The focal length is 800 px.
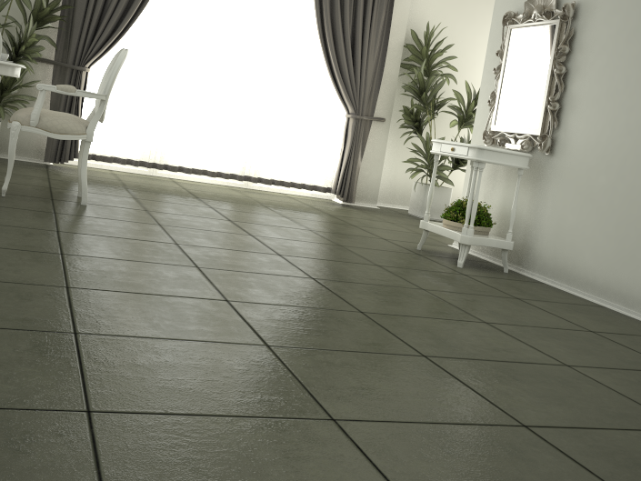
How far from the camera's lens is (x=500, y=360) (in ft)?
9.95

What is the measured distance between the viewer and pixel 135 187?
6.74 metres

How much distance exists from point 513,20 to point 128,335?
4.27 metres

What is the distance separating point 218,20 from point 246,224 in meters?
2.93

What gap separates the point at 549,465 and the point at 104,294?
1.70 meters

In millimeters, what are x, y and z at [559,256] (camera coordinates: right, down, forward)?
(1515, 100, 5135)

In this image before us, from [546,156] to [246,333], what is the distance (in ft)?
10.5

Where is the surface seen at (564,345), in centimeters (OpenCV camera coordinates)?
(103, 44, 346)

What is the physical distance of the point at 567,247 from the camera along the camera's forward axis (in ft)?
16.6

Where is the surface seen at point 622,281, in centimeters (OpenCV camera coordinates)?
(171, 23, 460)

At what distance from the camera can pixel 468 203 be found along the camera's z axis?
524 centimetres

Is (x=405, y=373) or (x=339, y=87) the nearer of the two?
(x=405, y=373)

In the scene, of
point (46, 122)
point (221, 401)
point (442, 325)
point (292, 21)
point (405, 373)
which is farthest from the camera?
point (292, 21)

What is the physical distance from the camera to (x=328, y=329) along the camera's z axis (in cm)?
305

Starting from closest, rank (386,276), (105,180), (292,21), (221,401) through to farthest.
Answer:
(221,401) → (386,276) → (105,180) → (292,21)

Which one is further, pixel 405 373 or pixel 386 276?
pixel 386 276

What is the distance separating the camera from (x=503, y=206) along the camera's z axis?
5766 millimetres

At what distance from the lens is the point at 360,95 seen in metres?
8.14

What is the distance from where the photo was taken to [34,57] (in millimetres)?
6753

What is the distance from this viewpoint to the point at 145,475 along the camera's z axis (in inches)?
64.8

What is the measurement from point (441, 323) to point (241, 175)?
15.9ft

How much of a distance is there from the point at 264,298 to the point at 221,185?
5089mm
